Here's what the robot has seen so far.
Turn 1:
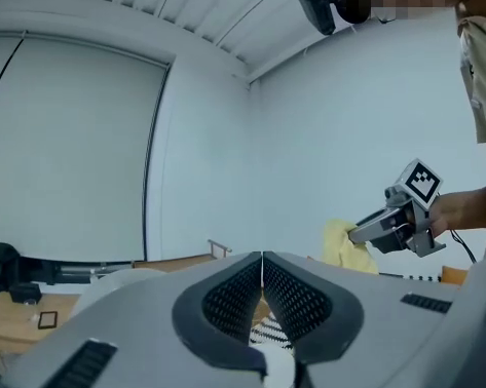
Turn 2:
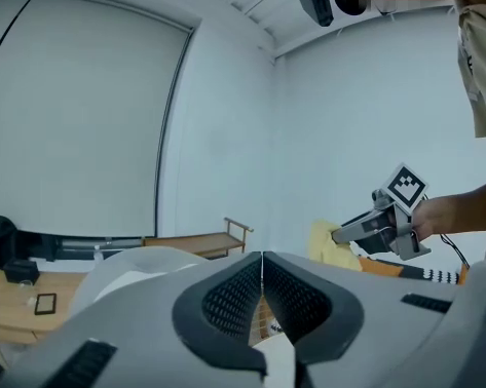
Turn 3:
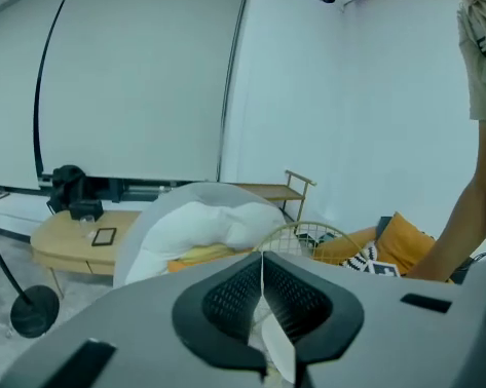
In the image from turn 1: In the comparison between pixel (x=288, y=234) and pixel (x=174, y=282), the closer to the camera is pixel (x=174, y=282).
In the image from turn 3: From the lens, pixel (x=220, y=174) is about 52 inches away.
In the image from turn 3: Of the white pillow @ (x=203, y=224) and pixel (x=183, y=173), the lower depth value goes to the white pillow @ (x=203, y=224).
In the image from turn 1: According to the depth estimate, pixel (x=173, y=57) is 47 inches from the camera.
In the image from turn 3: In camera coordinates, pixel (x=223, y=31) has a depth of 35 inches.
